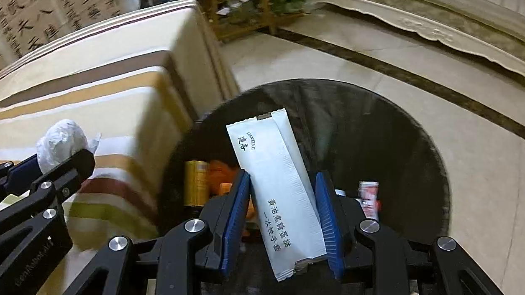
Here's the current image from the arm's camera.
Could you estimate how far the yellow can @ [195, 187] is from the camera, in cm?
23.9 cm
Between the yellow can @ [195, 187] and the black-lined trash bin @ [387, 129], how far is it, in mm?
216 mm
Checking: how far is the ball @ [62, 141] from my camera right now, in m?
0.108 m
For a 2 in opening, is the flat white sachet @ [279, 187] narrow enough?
Yes
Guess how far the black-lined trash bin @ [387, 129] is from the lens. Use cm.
27.5 cm
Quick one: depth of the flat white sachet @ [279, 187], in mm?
117 mm
